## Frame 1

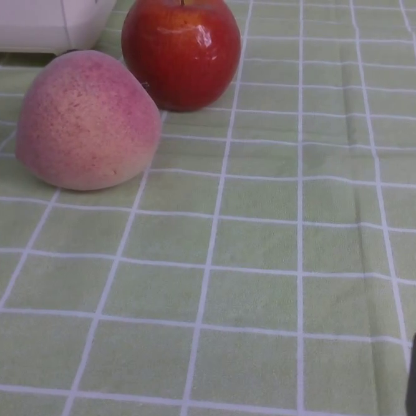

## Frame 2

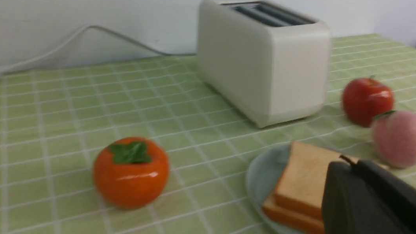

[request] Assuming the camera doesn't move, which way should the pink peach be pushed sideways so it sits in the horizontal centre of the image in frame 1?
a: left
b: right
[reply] b
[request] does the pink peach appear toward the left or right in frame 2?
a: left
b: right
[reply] b
